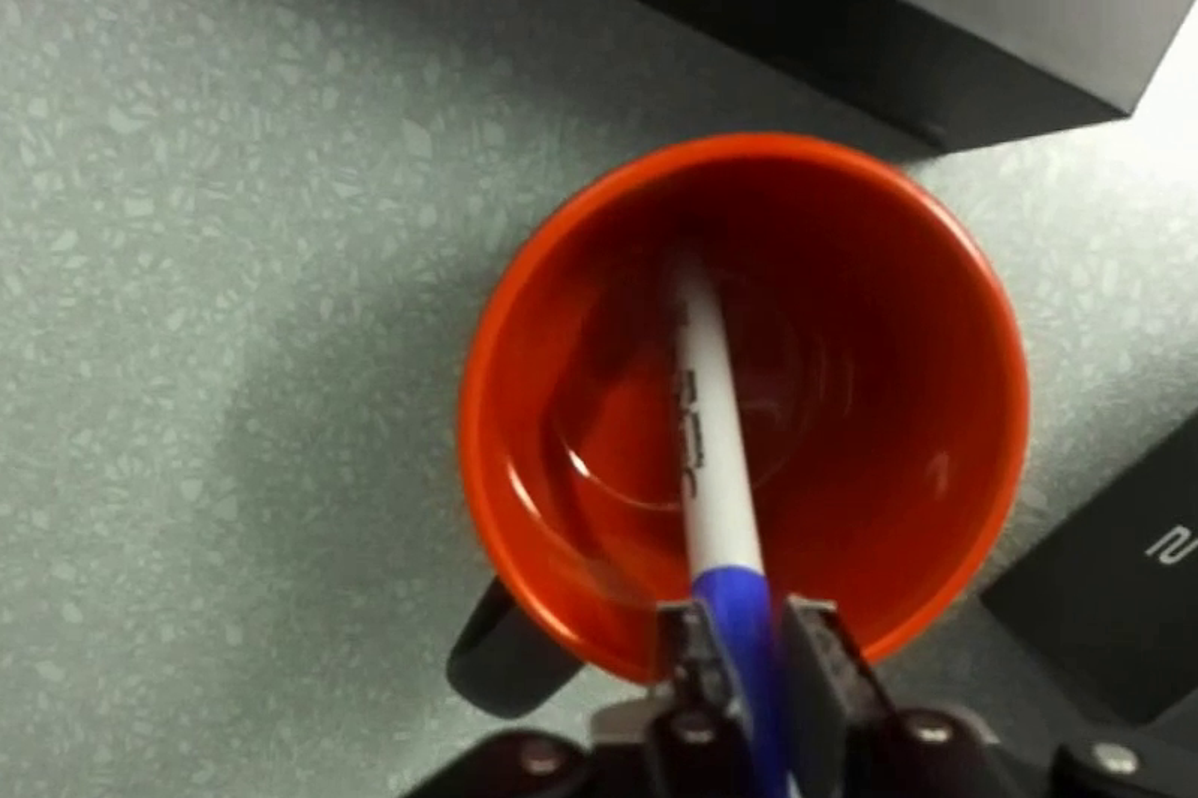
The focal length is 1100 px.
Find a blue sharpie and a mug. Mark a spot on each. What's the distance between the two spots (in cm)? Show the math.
Blue sharpie: at (718, 449), depth ≈ 18.7 cm
Mug: at (902, 404), depth ≈ 19.9 cm
Difference across the image ≈ 3.6 cm
Depth difference = 19.9 - 18.7 = 1.2 cm
Distance = √(difference across the image² + depth difference²) = √(3.6² + 1.2²) = 3.8 cm
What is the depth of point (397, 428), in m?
0.26
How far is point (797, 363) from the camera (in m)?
0.23
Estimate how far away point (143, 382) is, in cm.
25.8
